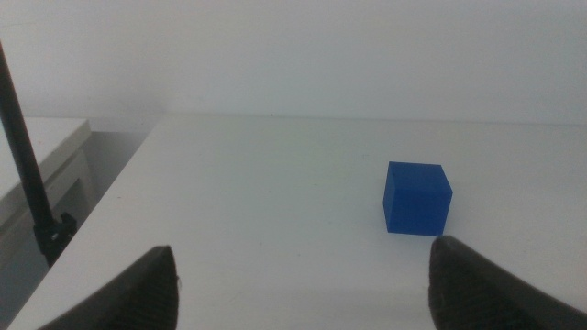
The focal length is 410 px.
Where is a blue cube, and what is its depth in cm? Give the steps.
Pixel: (418, 192)
Opposite edges: (414, 234), (420, 164)
Apparent size = sqrt((420 - 414)^2 + (234 - 164)^2) = 70 px
Real size ≈ 6.7 cm
Distance = focal length * real size / apparent size = 410 * 6.7 / 70 = 39.2 cm
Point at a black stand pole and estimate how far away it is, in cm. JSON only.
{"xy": [53, 233], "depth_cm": 41.9}
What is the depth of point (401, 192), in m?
0.365
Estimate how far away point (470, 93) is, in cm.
60.6
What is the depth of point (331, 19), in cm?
55.6
